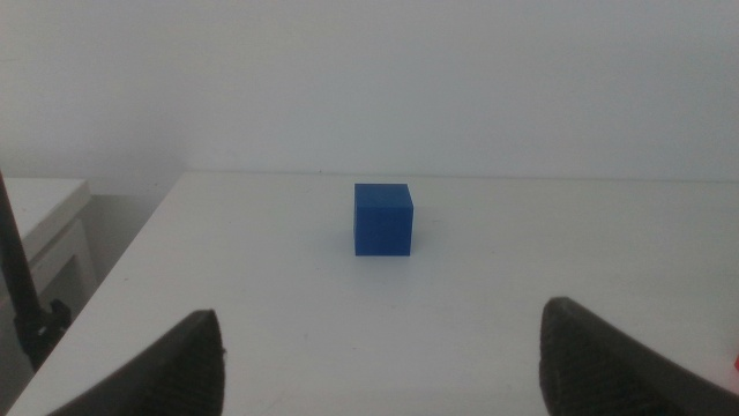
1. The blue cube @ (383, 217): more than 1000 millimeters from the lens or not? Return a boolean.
False
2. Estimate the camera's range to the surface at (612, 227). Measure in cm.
55.2 centimeters
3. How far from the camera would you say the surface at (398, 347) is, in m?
0.381 meters
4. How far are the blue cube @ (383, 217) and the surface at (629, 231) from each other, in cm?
26.8 centimeters
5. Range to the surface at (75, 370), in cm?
35.3 centimeters
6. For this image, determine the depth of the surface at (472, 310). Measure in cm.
42.1 centimeters
